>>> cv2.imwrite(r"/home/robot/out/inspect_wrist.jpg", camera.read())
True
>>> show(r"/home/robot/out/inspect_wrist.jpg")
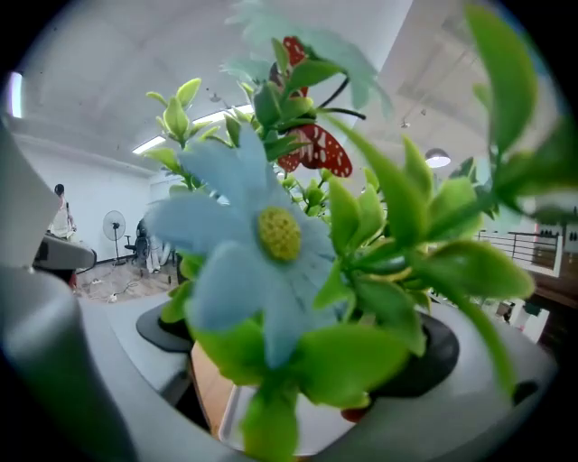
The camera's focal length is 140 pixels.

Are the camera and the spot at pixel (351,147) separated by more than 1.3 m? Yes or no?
Yes
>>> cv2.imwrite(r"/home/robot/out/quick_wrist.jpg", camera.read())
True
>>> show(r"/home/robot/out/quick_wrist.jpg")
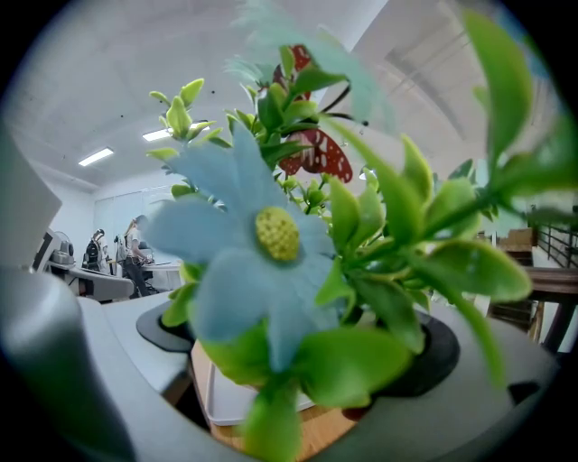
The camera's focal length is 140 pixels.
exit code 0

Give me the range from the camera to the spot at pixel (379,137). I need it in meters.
Approx. 2.9 m
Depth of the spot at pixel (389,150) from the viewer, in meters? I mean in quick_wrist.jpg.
Approx. 3.3 m
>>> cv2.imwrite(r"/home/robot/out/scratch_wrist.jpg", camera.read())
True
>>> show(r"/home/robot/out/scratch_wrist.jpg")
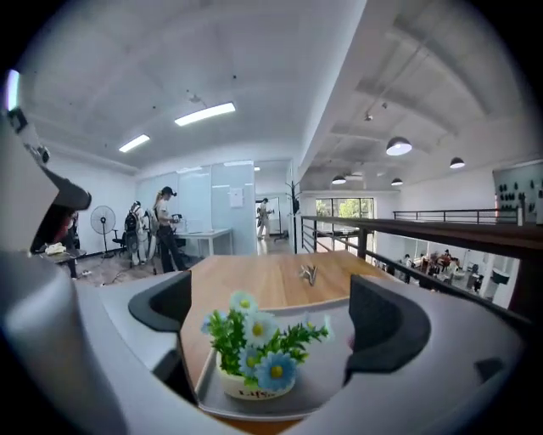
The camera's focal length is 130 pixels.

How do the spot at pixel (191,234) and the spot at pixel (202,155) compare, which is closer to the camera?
The spot at pixel (191,234)
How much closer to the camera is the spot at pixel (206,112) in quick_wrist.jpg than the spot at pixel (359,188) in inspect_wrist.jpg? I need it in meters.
3.2 m
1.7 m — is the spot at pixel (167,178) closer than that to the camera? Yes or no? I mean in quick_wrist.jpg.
No
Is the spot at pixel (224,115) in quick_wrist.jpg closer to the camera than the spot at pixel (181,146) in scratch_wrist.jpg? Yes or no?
Yes
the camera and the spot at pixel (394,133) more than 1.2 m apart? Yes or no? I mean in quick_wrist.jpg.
Yes
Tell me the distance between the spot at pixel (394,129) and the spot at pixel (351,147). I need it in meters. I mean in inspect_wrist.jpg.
Approx. 2.3 m
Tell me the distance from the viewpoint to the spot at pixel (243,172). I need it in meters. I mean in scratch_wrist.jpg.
Approx. 3.1 m
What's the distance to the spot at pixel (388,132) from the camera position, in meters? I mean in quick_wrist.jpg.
Approx. 2.7 m
